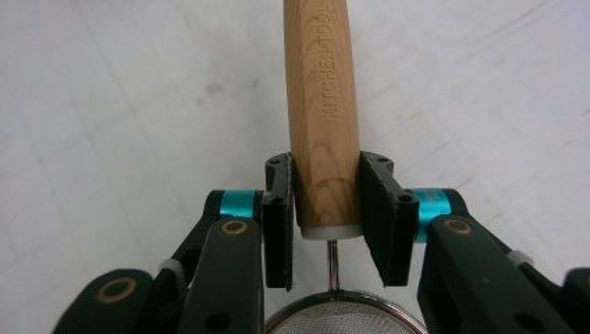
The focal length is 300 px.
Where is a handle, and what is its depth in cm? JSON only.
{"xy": [323, 105], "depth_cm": 9.9}
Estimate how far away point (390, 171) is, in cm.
9.3
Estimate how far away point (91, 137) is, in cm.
14.8
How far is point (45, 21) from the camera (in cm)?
16.9
